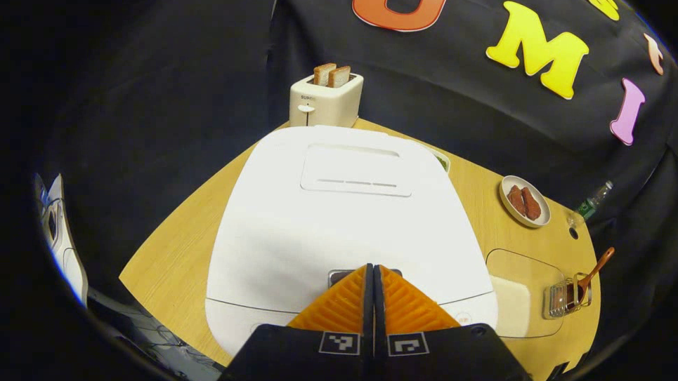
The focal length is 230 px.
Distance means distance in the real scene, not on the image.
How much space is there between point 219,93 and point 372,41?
0.499 m

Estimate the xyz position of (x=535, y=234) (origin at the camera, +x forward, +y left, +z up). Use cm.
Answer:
(39.2, -48.2, -13.5)

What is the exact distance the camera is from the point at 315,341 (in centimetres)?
6.7

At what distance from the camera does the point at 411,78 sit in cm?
56.6

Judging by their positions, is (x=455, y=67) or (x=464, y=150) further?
(x=464, y=150)

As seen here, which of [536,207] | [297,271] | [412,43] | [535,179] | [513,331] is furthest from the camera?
[535,179]

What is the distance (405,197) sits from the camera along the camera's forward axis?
8.04 inches

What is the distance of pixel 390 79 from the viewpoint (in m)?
0.589

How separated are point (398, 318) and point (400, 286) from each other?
31 millimetres

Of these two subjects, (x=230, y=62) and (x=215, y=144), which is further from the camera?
(x=215, y=144)

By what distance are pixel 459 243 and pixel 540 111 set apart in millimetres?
690

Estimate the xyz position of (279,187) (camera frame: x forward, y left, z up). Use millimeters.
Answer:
(202, 55, 3)

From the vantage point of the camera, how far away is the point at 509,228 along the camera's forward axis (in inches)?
15.84

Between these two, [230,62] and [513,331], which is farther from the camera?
[230,62]

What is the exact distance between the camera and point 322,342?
0.066 meters

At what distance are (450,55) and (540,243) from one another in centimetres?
64.2

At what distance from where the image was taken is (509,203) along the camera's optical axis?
425mm

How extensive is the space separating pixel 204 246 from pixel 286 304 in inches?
10.13

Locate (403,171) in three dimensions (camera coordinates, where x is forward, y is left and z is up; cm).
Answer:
(22.8, -6.8, 2.3)

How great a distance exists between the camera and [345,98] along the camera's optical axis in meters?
0.454

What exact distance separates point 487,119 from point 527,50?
31.2cm

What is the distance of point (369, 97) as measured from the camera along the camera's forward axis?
64.9 cm

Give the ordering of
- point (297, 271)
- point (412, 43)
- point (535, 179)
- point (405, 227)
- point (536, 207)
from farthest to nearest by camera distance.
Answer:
point (535, 179) > point (412, 43) > point (536, 207) > point (405, 227) > point (297, 271)
